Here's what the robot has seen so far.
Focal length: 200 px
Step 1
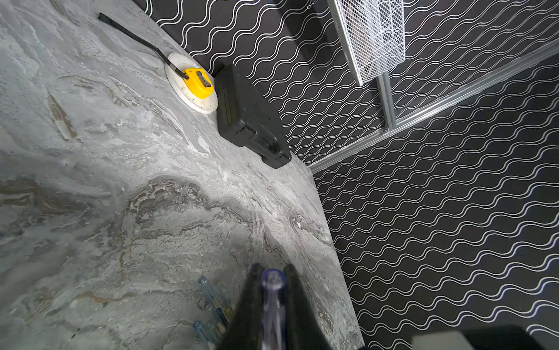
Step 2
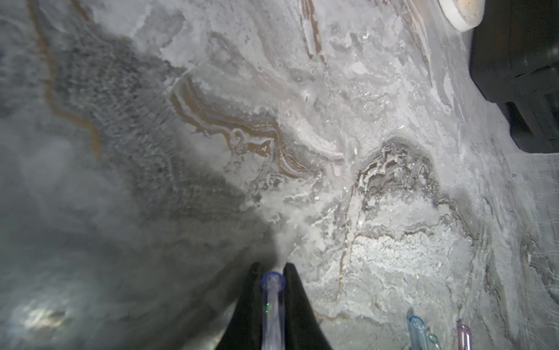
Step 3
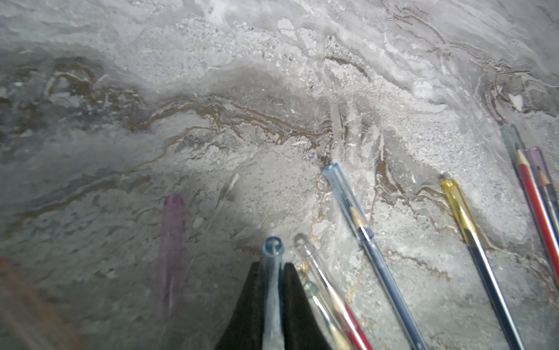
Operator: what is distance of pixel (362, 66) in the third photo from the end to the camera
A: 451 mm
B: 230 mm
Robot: A
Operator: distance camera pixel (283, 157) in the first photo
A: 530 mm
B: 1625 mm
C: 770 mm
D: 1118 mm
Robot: A
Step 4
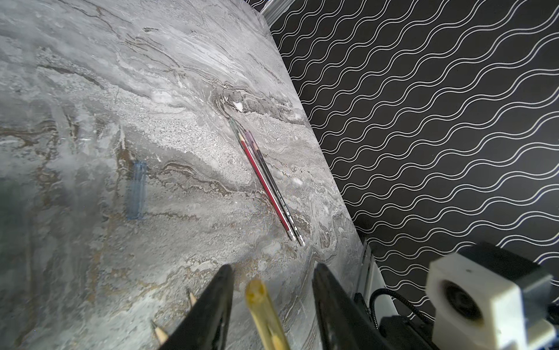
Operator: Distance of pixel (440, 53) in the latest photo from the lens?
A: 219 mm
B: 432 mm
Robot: B
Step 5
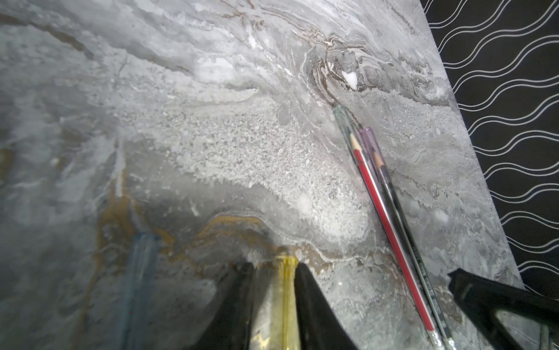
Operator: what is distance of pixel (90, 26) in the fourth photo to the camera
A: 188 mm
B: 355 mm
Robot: A
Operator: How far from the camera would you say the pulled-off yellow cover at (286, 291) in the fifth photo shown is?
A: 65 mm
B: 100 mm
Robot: B
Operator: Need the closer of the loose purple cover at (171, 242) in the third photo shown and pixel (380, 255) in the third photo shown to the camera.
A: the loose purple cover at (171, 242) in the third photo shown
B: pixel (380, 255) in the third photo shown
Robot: A
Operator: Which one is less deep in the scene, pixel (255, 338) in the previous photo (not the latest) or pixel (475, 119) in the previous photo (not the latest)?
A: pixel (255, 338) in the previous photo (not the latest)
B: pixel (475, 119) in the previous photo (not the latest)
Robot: A
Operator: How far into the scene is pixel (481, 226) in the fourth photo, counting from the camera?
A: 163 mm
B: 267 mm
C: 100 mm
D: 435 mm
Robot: D
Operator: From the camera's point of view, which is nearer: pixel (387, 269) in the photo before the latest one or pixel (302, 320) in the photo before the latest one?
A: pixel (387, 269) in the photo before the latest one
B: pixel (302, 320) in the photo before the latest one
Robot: B
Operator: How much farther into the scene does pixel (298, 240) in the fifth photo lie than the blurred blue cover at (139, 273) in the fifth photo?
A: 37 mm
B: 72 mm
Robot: A
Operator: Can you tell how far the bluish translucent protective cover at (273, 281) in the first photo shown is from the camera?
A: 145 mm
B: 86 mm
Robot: B
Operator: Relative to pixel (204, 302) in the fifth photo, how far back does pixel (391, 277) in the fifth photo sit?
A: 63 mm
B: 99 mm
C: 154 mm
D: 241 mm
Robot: A
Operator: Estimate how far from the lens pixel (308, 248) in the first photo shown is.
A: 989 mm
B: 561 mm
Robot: B
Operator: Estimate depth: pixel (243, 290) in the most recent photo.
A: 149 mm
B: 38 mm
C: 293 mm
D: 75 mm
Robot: D
